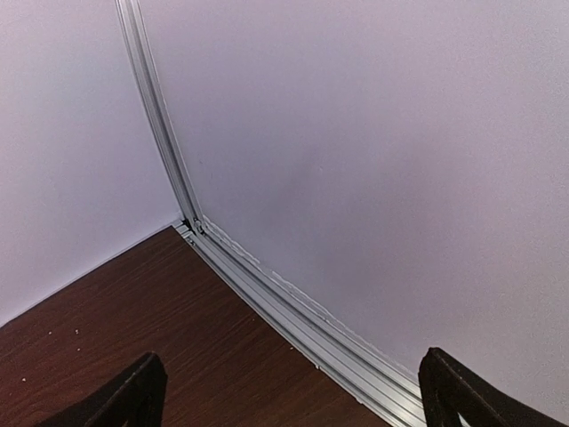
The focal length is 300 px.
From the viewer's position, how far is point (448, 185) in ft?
0.516

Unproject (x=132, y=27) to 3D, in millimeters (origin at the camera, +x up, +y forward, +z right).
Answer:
(291, 370, -247)

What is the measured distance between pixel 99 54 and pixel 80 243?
31.7 centimetres

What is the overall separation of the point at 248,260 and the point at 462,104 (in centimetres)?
35.7

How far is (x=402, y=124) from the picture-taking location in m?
0.164

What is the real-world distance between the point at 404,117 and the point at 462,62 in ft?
0.161

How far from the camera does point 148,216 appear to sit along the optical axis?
51.0cm

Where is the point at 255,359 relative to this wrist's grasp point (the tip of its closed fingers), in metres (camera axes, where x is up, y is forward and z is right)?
(-0.091, 0.180, -0.034)

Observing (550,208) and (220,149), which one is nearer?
(550,208)

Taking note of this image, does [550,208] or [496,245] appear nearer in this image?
[550,208]

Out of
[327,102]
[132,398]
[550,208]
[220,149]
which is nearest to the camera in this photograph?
[132,398]

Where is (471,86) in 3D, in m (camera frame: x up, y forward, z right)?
(0.061, 0.121, 0.090)

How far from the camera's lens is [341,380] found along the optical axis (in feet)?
0.786

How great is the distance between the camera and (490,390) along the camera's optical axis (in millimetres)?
58

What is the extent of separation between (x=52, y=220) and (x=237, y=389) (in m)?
0.404

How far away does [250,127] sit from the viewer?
287 millimetres

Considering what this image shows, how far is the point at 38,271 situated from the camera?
392 mm

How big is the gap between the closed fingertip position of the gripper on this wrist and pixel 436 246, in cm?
13.4

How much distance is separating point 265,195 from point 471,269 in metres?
0.221

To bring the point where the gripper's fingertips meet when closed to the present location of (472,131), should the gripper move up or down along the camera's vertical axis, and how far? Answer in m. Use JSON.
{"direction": "up", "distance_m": 0.096}

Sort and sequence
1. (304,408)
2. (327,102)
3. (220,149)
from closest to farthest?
(327,102) → (304,408) → (220,149)

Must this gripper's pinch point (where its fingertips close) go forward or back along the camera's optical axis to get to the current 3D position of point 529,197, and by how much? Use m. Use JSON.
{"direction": "forward", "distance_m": 0.027}

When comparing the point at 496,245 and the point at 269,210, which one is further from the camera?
the point at 269,210

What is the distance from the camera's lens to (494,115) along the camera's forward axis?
0.388 feet

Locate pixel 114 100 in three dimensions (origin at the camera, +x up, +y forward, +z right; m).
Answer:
(0.181, 0.411, -0.284)

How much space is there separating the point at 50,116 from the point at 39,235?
0.643 feet

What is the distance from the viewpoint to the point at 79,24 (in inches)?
12.93
